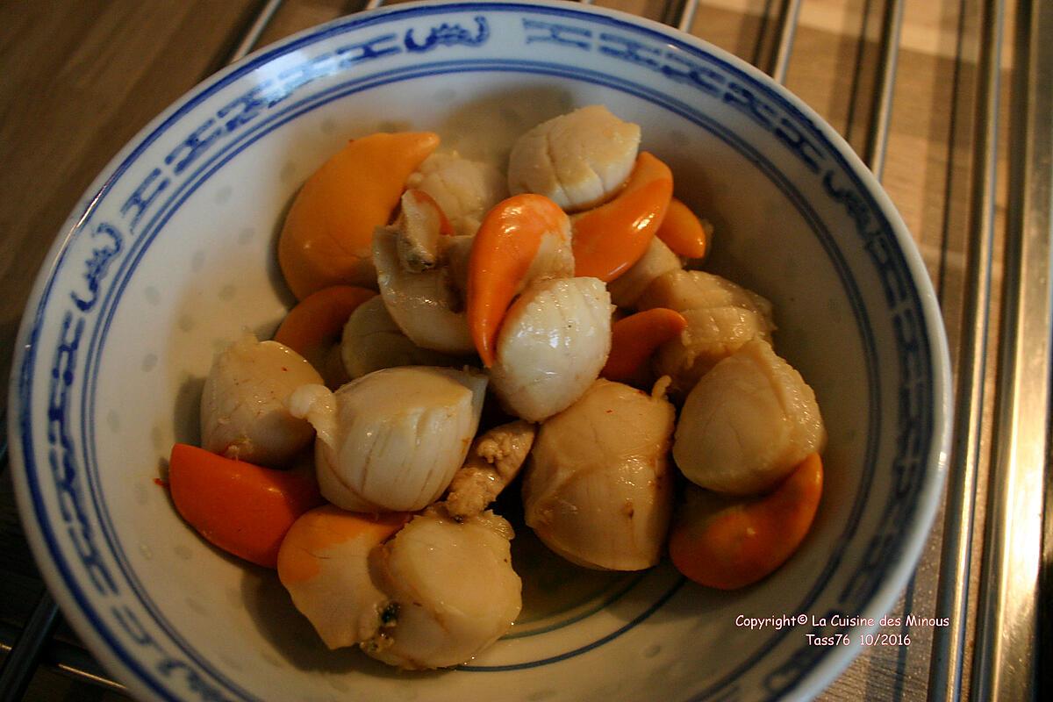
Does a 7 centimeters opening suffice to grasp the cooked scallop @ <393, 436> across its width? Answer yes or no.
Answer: Yes.
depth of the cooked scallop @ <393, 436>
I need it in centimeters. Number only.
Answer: 16.4
